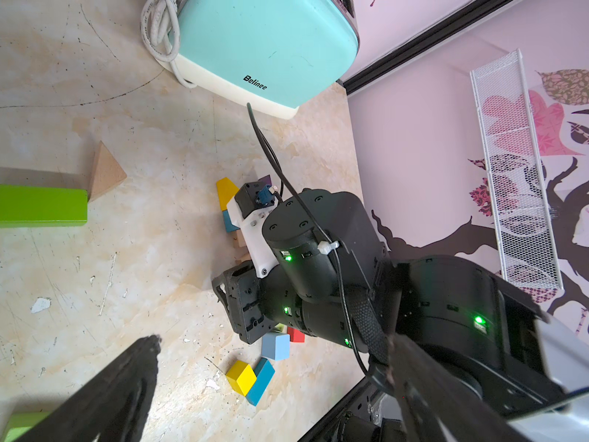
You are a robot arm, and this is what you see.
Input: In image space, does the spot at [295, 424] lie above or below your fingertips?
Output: Below.
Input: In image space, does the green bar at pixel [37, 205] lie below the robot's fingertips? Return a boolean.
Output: False.
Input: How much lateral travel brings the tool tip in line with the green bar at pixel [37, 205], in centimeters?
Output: 19.2 centimeters left.
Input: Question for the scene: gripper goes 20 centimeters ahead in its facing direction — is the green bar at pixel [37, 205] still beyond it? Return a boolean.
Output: False
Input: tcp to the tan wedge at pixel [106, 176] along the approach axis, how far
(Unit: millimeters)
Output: 170 millimeters.
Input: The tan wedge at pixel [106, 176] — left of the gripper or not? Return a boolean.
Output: True
